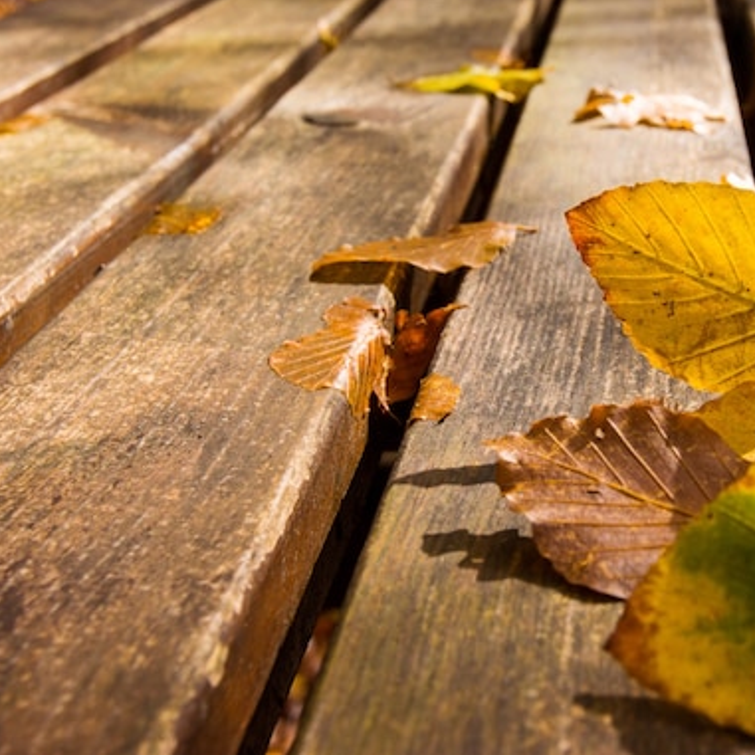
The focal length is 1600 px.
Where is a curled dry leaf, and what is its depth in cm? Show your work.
Location: (613, 488)
Edge pixels: (514, 510), (740, 460)
Span in the image = √((740 − 514)² + (510 − 460)²) = 231 px
Real span ≈ 4.3 cm
Depth = focal length × real span / span in the image = 1600 × 4.3 / 231 = 29.8 cm
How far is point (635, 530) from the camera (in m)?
0.29
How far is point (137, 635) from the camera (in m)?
0.28
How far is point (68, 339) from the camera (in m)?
0.39
